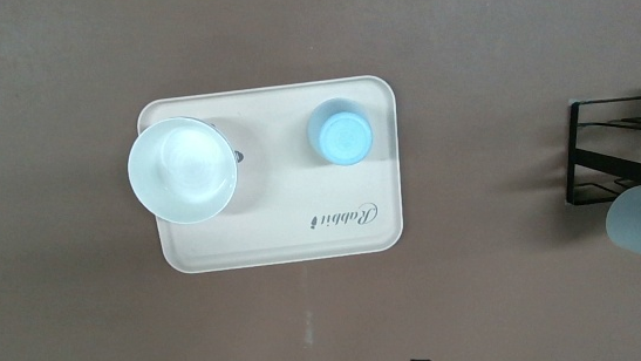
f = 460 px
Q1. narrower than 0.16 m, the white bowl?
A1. Yes.

